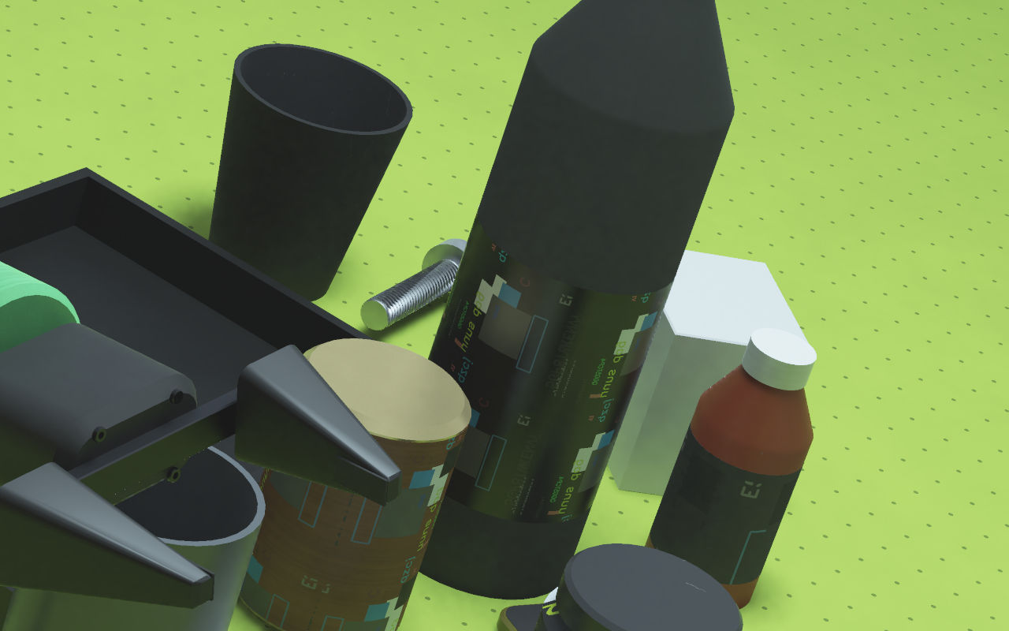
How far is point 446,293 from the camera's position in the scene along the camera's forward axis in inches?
74.73

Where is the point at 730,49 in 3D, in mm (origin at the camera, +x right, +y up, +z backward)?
(133, 156, -2306)

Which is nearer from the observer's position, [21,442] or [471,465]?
[21,442]

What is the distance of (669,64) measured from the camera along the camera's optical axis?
158.4cm

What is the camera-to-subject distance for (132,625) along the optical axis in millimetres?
1446

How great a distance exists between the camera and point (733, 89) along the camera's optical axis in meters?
2.25

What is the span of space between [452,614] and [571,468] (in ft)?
0.26

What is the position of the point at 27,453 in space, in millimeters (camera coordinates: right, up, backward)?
(-146, -42, -1196)

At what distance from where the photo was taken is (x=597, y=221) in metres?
1.60

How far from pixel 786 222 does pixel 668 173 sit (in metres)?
0.53

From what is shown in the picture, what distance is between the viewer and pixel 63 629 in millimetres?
1453

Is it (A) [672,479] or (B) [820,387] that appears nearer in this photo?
(A) [672,479]

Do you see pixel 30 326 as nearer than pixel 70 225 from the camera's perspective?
Yes

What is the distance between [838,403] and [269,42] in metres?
0.39

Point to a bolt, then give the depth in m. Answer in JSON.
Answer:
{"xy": [416, 287], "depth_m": 1.870}

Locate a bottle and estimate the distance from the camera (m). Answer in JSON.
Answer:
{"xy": [739, 464], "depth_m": 1.698}

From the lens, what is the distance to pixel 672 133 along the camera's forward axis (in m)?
1.59

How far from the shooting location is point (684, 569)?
1.50 meters

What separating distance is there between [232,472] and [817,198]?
0.73 m
